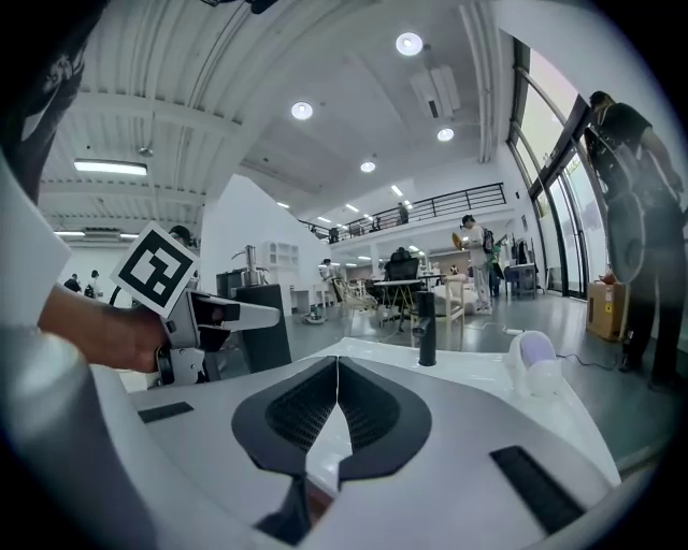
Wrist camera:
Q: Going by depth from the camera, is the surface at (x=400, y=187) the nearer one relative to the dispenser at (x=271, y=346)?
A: No
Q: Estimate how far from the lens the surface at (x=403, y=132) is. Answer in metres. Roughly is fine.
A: 3.6 metres
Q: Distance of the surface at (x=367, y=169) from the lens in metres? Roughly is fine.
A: 5.0 metres
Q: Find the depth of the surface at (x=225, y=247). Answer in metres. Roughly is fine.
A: 2.8 metres
